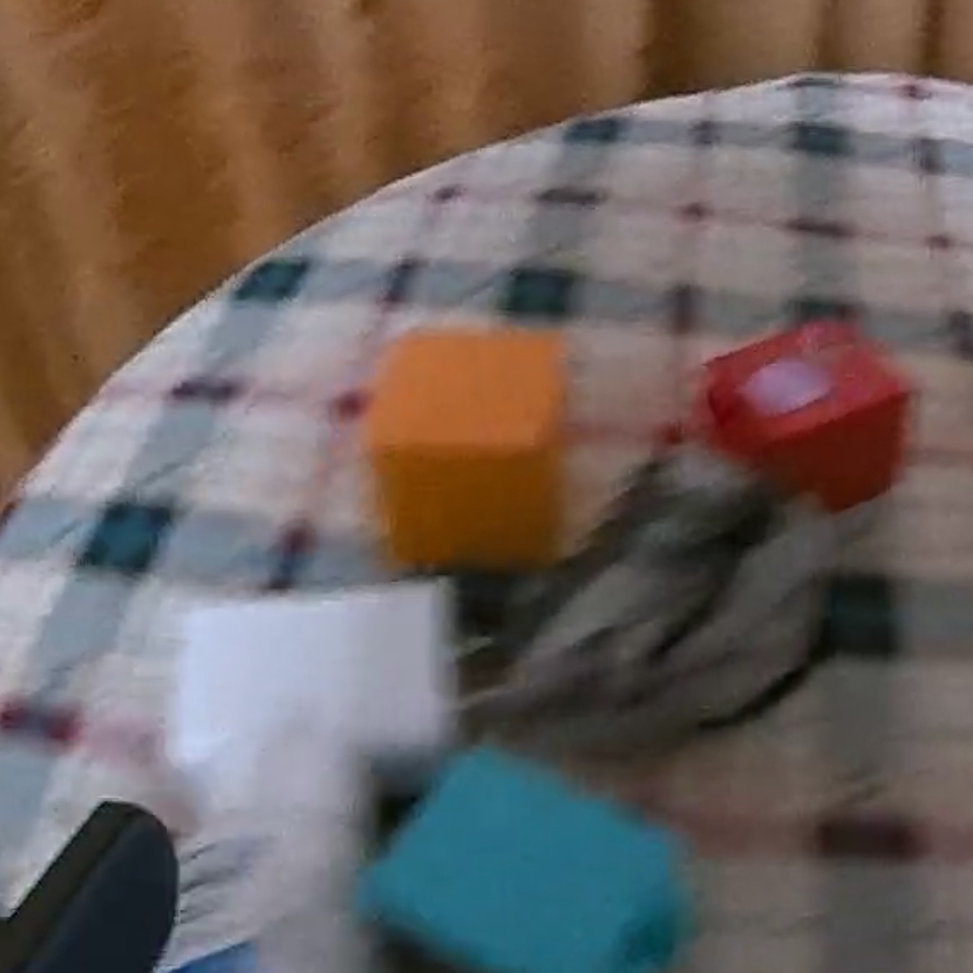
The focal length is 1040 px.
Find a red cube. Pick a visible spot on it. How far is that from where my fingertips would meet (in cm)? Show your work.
Where the fingertips would meet: at (584, 793), depth ≈ 13.1 cm
Red cube: at (808, 407), depth ≈ 22.1 cm
Ahead = object depth - fingertip depth = 22.1 - 13.1 = 9.0 cm
Right of the fingertips ≈ 4.8 cm
Down from the fingertips ≈ -6.0 cm
Straight-line distance = √(ahead² + right² + down²) = √(9.0² + 4.8² + (-6.0)²) = 11.8 cm
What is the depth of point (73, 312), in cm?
58.8
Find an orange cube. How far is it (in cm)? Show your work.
Location: (468, 407)
Opposite edges: (466, 329), (466, 567)
Size in pixels = 567 - 329 = 238 px
True size ≈ 5.3 cm
Distance from the camera = focal length × true size / size in pixels = 1040 × 5.3 / 238 = 23.2 cm
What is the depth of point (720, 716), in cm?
18.8
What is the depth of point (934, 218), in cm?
33.3
